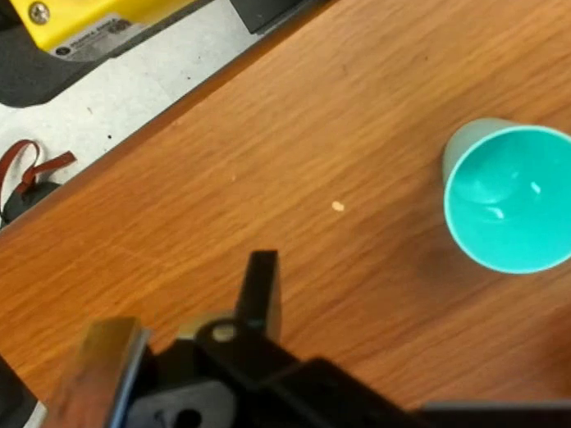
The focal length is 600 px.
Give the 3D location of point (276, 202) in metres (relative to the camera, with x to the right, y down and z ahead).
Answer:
(-0.004, -0.005, 0.268)

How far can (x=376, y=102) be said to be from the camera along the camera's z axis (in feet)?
0.813

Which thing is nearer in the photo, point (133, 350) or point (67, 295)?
point (133, 350)

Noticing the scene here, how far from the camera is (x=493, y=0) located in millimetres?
229

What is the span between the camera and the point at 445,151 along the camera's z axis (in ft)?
0.802

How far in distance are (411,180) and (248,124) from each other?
7.4 centimetres

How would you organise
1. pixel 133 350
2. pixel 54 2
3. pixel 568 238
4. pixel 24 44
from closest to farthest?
pixel 133 350, pixel 568 238, pixel 54 2, pixel 24 44

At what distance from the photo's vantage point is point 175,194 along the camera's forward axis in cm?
27.5

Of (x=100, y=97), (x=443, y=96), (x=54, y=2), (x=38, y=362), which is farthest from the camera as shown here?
(x=100, y=97)

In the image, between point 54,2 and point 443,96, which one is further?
point 443,96

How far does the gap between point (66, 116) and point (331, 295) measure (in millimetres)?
860

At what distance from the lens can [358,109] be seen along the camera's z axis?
0.250 m

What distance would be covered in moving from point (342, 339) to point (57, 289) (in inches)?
5.45

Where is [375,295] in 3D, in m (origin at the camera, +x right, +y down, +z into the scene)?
(0.042, 0.038, 0.275)

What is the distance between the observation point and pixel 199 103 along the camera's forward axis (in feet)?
0.855

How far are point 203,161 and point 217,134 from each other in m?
0.014

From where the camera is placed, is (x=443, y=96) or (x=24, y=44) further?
(x=24, y=44)

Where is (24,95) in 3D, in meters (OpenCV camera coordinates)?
(-0.118, -0.054, 0.285)

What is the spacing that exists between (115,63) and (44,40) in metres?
0.808

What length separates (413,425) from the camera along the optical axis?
7.9cm

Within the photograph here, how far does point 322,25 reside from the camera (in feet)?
0.794

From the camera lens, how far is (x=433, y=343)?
0.913 feet

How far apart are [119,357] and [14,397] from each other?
4.049ft
